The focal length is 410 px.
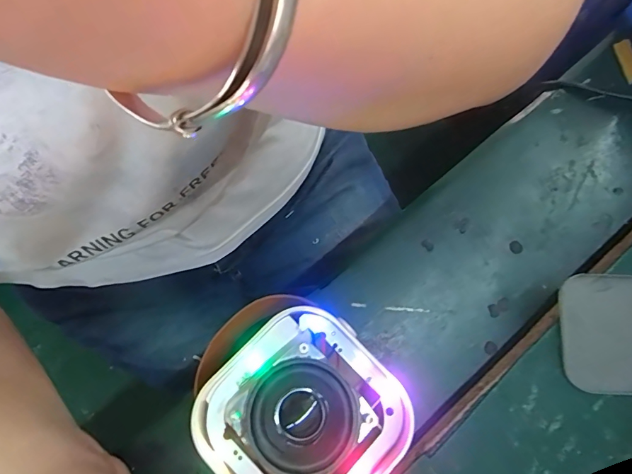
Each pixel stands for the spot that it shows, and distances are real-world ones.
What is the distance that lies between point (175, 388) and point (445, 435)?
324 mm

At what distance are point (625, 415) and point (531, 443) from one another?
5.4 cm

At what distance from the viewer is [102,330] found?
0.371 meters

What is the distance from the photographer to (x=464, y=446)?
220 millimetres

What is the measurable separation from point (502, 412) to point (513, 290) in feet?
0.255

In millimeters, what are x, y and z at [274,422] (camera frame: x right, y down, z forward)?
(-20, 87, 191)

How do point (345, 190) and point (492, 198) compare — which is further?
point (345, 190)

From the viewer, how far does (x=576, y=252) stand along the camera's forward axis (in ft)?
0.887

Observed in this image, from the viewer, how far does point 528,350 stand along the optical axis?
0.233 m

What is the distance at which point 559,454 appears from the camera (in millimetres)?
219

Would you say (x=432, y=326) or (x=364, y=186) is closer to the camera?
(x=432, y=326)

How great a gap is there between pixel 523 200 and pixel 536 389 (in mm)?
123

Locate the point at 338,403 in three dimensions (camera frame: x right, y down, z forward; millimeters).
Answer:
(11, 78, 190)

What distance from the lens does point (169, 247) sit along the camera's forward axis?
1.021 ft

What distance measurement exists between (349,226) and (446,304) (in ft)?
0.474

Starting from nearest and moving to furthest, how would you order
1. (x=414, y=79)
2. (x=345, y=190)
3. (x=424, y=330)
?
(x=414, y=79), (x=424, y=330), (x=345, y=190)

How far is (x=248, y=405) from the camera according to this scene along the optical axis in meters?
0.189

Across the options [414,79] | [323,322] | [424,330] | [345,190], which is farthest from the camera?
[345,190]

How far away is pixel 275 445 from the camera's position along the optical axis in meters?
0.186

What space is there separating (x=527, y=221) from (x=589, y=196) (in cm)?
5.0

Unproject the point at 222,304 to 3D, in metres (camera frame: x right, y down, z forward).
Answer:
(-0.091, 0.066, 0.395)

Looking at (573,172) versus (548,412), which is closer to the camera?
(548,412)

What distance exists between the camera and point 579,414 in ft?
0.732
